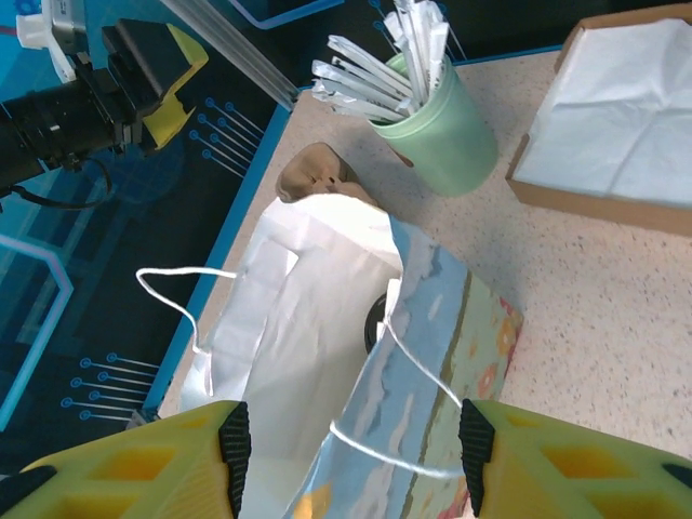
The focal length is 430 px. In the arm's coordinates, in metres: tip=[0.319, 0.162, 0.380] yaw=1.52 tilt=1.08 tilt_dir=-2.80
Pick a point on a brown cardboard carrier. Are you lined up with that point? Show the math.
Brown cardboard carrier: at (644, 215)
Going straight down, the gripper lands at: (604, 469)
Offset right in the image ~ 0.092 m
Offset up in the image ~ 0.206 m
Image right, in the arm's axes = (cos(yaw), sin(yaw)) = (cos(1.52), sin(1.52)) = (0.051, 0.999)
Image up, in the arm's axes = (-sin(yaw), cos(yaw)) = (-0.999, 0.051)
Move = offset right * image right + offset up * image up = 0.092 * (0.051, 0.999) + 0.206 * (-0.999, 0.051) = (-0.201, 0.102) m
Goal = tip + move = (0.319, 0.162) + (-0.201, 0.102) = (0.118, 0.264) m
Distance to move = sqrt((-0.201)**2 + 0.102**2) = 0.225 m
Lined up (within 0.02 m)? 0.225 >= 0.02, so no
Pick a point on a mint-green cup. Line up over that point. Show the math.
Mint-green cup: at (446, 141)
Going straight down, the gripper lands at: (604, 469)
Offset right in the image ~ -0.059 m
Offset up in the image ~ 0.326 m
Image right, in the arm's axes = (cos(yaw), sin(yaw)) = (cos(1.52), sin(1.52)) = (0.051, 0.999)
Image up, in the arm's axes = (-sin(yaw), cos(yaw)) = (-0.999, 0.051)
Move = offset right * image right + offset up * image up = -0.059 * (0.051, 0.999) + 0.326 * (-0.999, 0.051) = (-0.329, -0.042) m
Goal = tip + move = (0.319, 0.162) + (-0.329, -0.042) = (-0.010, 0.120) m
Distance to move = sqrt((-0.329)**2 + (-0.042)**2) = 0.332 m
Lined up before moving (within 0.02 m)? 0.332 >= 0.02, so no
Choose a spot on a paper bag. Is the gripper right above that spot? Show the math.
Paper bag: at (322, 256)
Going straight down, the gripper lands at: (604, 469)
Offset right in the image ~ -0.158 m
Offset up in the image ~ 0.174 m
Image right, in the arm's axes = (cos(yaw), sin(yaw)) = (cos(1.52), sin(1.52)) = (0.051, 0.999)
Image up, in the arm's axes = (-sin(yaw), cos(yaw)) = (-0.999, 0.051)
Move = offset right * image right + offset up * image up = -0.158 * (0.051, 0.999) + 0.174 * (-0.999, 0.051) = (-0.182, -0.149) m
Goal = tip + move = (0.319, 0.162) + (-0.182, -0.149) = (0.137, 0.013) m
Distance to move = sqrt((-0.182)**2 + (-0.149)**2) = 0.235 m
Lined up (within 0.02 m)? 0.235 >= 0.02, so no
